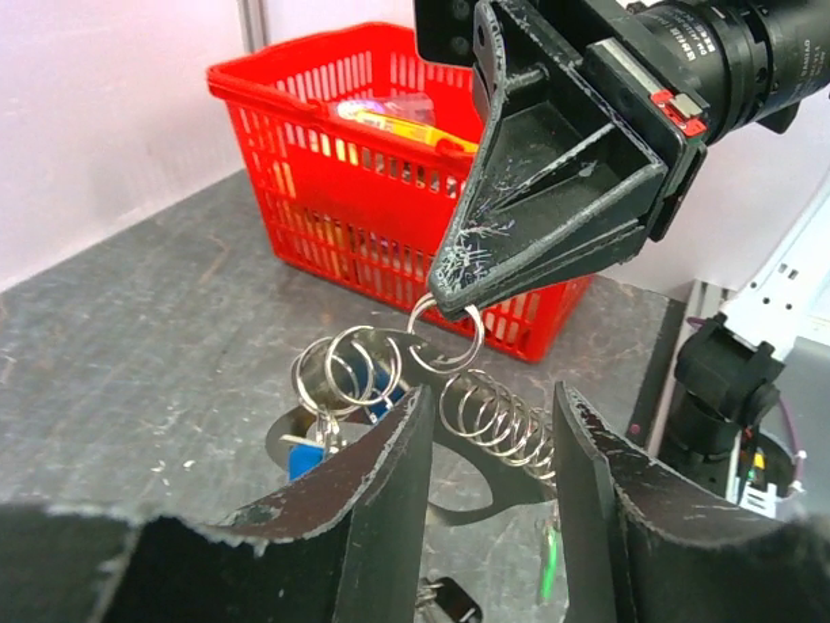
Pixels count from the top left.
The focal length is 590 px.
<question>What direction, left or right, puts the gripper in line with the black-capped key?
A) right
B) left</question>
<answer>B) left</answer>
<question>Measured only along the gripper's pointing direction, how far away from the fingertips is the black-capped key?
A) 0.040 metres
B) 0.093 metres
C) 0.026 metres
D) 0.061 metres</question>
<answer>A) 0.040 metres</answer>
